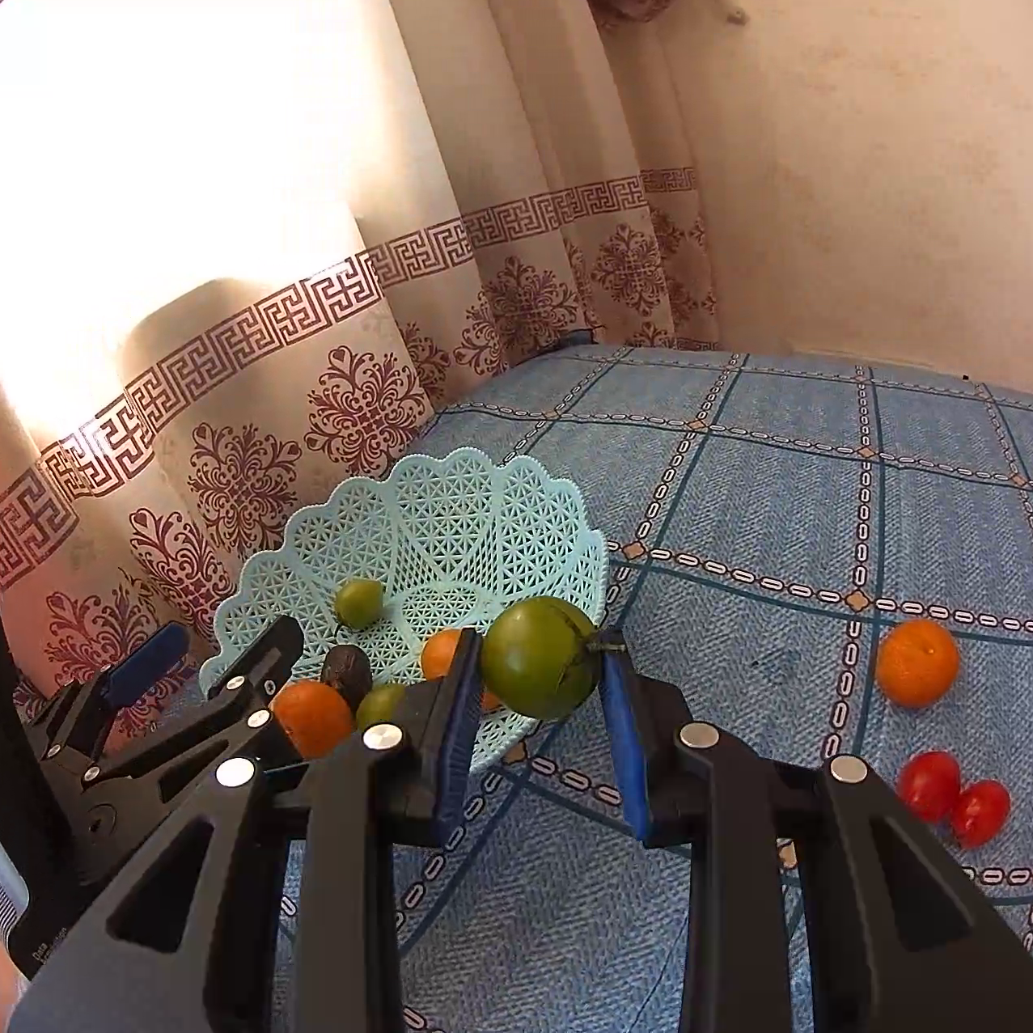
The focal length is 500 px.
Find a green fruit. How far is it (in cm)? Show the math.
Location: (538, 666)
Endpoints: (496, 618), (587, 695)
Apparent size = sqrt((587 - 496)^2 + (695 - 618)^2) = 119 px
True size: about 2.8 cm
Depth = focal length * true size / apparent size = 500 * 2.8 / 119 = 11.8 cm
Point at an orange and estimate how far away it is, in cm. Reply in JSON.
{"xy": [920, 654], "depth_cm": 15.3}
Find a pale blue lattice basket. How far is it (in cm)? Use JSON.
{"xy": [462, 538], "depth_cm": 30.0}
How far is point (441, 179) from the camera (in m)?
0.415
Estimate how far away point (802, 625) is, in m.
0.215
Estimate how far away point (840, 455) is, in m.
0.294
